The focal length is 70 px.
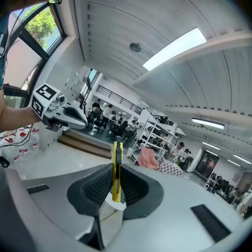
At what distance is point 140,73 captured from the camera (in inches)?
126.74

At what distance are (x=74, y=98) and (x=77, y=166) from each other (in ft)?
9.45

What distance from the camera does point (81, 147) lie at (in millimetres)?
2997

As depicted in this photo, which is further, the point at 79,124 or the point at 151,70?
the point at 151,70

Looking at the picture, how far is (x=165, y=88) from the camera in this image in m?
3.46

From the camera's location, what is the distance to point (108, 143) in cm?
448.4

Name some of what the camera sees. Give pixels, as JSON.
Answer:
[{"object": "knife", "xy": [115, 169]}]

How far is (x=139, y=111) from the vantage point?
29.388ft

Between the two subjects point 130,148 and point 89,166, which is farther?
point 130,148

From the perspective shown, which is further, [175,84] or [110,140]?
[110,140]

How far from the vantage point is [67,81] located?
5.243ft

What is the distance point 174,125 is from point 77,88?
7882 millimetres

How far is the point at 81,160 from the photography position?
240.4 centimetres

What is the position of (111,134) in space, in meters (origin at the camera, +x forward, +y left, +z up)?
(5.997, 1.189, -0.755)

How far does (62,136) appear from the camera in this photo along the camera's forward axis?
284.1 cm

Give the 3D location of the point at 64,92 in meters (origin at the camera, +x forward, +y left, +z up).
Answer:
(1.744, 1.873, 1.087)

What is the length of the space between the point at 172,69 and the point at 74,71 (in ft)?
10.97

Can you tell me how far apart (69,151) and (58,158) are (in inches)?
24.59
